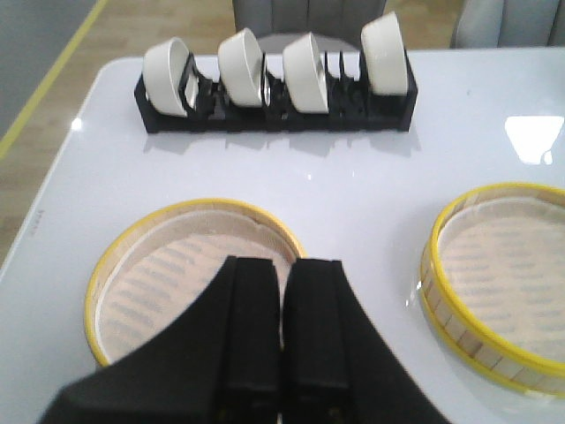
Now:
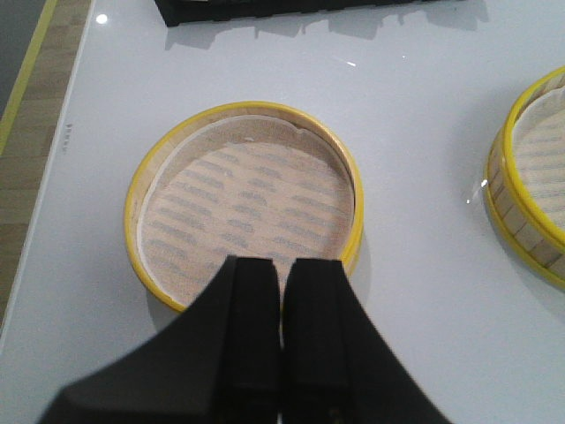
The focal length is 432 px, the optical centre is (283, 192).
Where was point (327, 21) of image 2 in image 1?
[288, 140]
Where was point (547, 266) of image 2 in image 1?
[473, 356]
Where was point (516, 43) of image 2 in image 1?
[442, 169]
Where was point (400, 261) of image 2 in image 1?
hidden
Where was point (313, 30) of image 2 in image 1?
[276, 146]
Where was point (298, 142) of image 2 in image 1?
[257, 236]
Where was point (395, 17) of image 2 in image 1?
[345, 141]
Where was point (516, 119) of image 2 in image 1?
[441, 227]
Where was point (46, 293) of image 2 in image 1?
out of view
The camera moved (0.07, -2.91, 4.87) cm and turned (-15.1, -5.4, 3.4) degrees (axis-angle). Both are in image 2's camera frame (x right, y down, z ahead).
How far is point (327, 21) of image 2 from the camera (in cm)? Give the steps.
Same point in image 1: (288, 140)
Lens distortion: small
With the camera's turn undone = (288, 140) rotated by (15.1, 5.4, -3.4) degrees = (324, 16)
Disparity in y = 16 - 21 = -5 px, too small to triangulate
Depth by eye ≈ 56.7 cm
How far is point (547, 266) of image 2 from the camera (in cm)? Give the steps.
Same point in image 1: (473, 356)
Lens distortion: small
With the camera's turn undone = (473, 356) rotated by (15.1, 5.4, -3.4) degrees = (517, 227)
Disparity in y = 227 - 266 = -39 px
Pixels from centre = 227 - 192 = 35 px
Depth = (focal length * move down - pixels from centre * move ahead) / disparity = (432 * (-2.91) - 35 * 4.87) / (-39) = (-1257.12 - 170.45) / (-39) = -1427.57 / (-39) = 36.6 cm
